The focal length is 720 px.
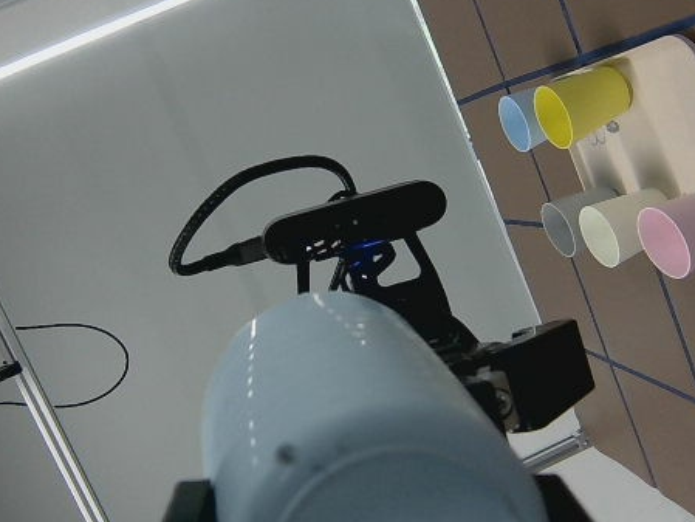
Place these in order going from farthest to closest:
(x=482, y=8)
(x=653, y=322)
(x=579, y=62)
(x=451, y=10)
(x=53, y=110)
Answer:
(x=53, y=110) > (x=451, y=10) > (x=482, y=8) > (x=653, y=322) > (x=579, y=62)

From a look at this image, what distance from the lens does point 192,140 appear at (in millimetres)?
2163

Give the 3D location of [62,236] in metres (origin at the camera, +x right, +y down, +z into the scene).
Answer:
(-0.866, -0.075, 2.147)

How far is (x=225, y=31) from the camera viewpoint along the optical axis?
7.025ft

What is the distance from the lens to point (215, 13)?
6.993 ft

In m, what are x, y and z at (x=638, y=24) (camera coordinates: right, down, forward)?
(0.300, -0.244, 0.742)

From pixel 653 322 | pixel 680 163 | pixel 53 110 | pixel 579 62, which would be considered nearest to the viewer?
pixel 680 163

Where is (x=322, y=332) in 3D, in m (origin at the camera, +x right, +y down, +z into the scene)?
(-0.006, 0.017, 0.168)

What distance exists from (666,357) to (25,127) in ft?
6.088

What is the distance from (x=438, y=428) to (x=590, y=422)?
55.69 inches

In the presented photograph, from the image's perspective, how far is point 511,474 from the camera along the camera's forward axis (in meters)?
0.127

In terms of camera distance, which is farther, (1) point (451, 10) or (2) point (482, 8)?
(1) point (451, 10)

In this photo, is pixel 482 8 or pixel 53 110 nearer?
pixel 482 8

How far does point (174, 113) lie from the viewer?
2148mm

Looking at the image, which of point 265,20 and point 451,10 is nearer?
point 451,10

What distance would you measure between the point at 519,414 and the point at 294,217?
137 millimetres

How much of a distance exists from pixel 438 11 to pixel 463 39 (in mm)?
92

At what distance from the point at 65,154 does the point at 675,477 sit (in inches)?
70.88

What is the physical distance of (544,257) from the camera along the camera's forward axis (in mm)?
1281

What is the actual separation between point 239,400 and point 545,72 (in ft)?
2.999

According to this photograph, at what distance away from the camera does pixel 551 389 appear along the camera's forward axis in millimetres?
250

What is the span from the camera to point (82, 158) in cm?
212.9

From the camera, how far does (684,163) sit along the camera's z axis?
30.37 inches
